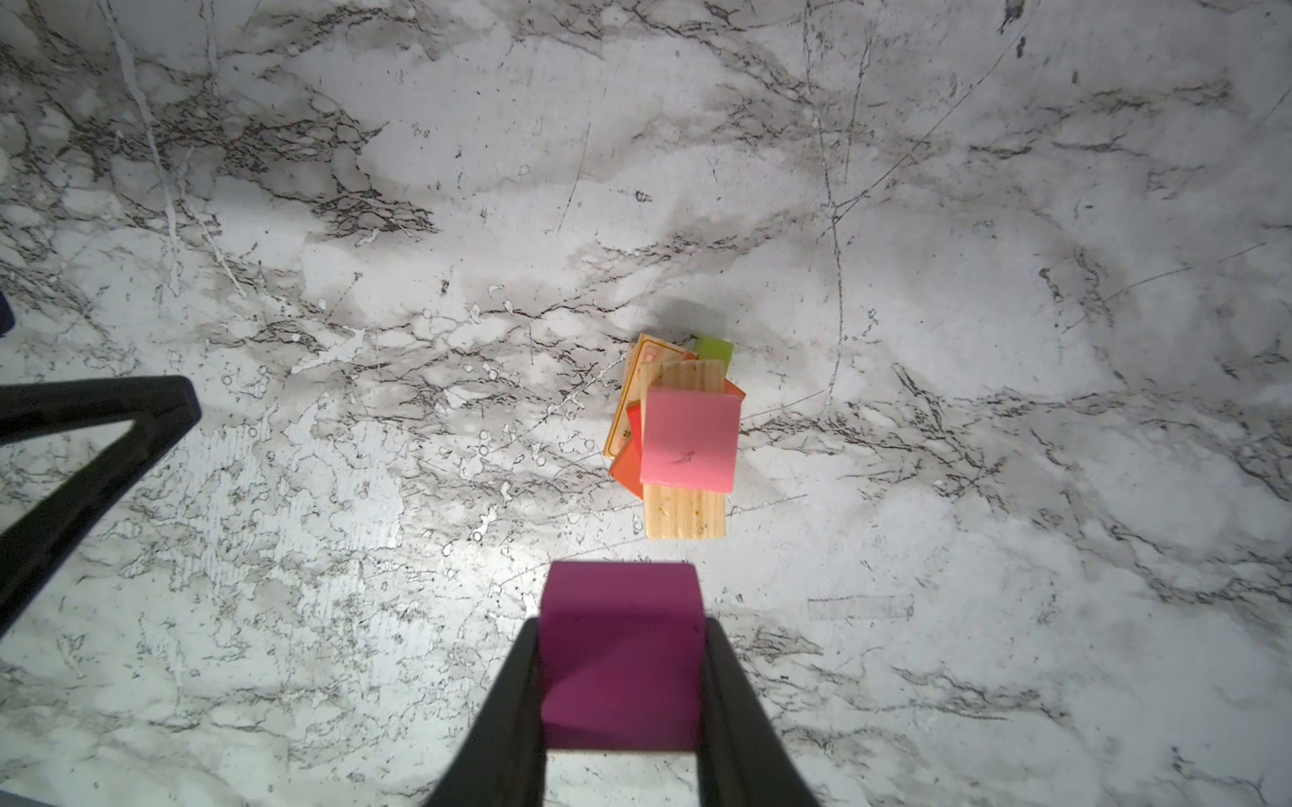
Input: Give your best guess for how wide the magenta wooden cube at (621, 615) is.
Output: My estimate is 0.030 m.
